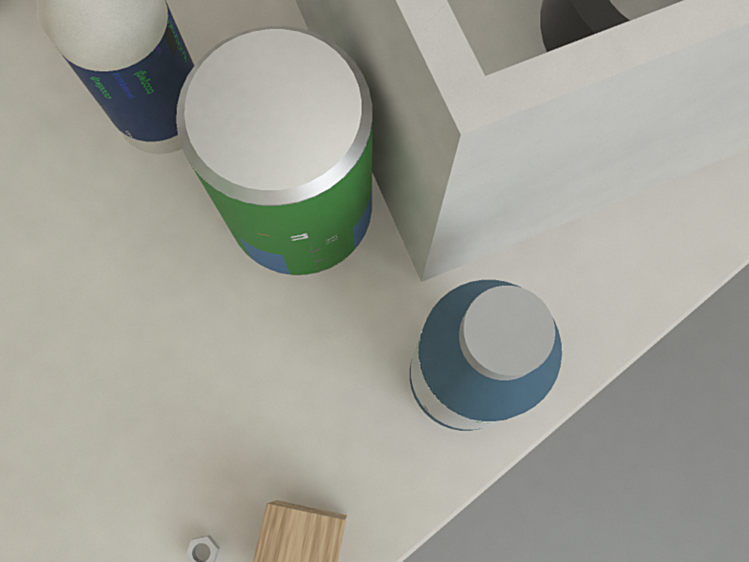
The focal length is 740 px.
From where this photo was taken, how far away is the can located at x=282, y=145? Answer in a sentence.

The camera depth at the can located at x=282, y=145 is 27.1 centimetres.

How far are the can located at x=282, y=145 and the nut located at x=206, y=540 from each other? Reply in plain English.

Straight-line distance, the can located at x=282, y=145 to the nut located at x=206, y=540: 18.4 centimetres.

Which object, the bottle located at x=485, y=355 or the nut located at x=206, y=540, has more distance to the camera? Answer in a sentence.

Ranking the bottle located at x=485, y=355 and the nut located at x=206, y=540 by depth, the farther comes out as the nut.

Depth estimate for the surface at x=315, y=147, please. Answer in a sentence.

The distance from the camera to the surface at x=315, y=147 comes out to 27.1 centimetres.

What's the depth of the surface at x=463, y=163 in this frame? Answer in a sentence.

The distance from the camera to the surface at x=463, y=163 is 23.1 centimetres.

